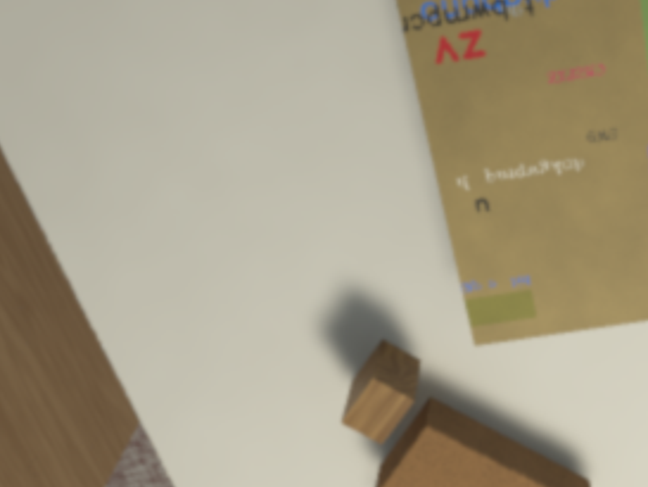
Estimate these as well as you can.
distance from the block located at 380,393 to the book located at 594,67 is roughly 15.9 centimeters
Seen from the camera, the book located at 594,67 lies at a depth of 37.0 centimeters.
The distance between the lens and the block located at 380,393 is 43.8 centimeters.
From the viewpoint of this photo, the surface at 179,362 is 48.5 centimeters away.
The surface at 217,205 lies at roughly 44.7 centimeters from the camera.
Along the camera's viewing axis, the surface at 181,10 is 41.3 centimeters out.
